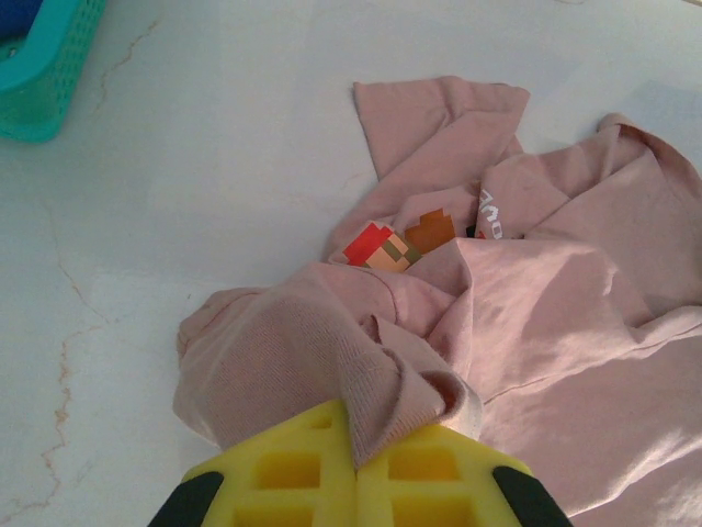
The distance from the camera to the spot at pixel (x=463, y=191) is 33.7 centimeters.
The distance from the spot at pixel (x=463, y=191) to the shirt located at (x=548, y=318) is 11.4 centimeters.
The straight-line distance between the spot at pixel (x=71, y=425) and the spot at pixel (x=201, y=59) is 26.5 centimeters.
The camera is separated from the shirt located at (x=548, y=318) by 29.6 centimeters.
